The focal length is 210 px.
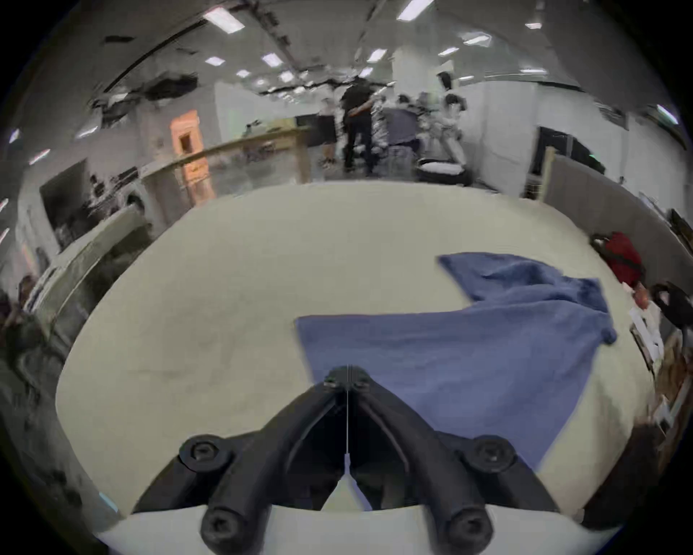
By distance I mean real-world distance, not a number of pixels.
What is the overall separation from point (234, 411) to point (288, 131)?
1.70 m

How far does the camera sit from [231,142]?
1.23 metres

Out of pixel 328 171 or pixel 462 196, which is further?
pixel 328 171

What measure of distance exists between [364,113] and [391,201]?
7.727 feet

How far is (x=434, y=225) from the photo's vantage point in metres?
0.50

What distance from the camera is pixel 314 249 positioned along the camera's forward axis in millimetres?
424

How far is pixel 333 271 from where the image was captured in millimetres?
363

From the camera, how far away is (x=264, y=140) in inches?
50.51

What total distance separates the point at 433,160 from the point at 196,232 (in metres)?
2.59

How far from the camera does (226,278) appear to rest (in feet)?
1.20

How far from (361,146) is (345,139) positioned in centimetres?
27.2

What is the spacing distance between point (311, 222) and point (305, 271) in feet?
0.70

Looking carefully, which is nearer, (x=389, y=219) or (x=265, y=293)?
(x=265, y=293)

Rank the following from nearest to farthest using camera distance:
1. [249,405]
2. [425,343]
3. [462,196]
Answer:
[249,405]
[425,343]
[462,196]

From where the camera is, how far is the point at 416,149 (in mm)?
2532

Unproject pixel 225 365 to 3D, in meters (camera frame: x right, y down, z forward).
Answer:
(-0.159, 0.115, 0.223)

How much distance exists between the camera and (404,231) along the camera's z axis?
0.47 metres

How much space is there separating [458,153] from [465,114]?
158.1cm

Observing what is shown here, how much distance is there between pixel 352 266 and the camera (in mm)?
373

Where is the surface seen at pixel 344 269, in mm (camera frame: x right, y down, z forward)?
(-4, -16, 368)

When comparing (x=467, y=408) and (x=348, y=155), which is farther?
(x=348, y=155)

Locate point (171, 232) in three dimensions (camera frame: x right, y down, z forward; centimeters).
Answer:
(-69.3, -17.9, 60.4)

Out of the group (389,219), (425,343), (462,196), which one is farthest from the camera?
(462,196)
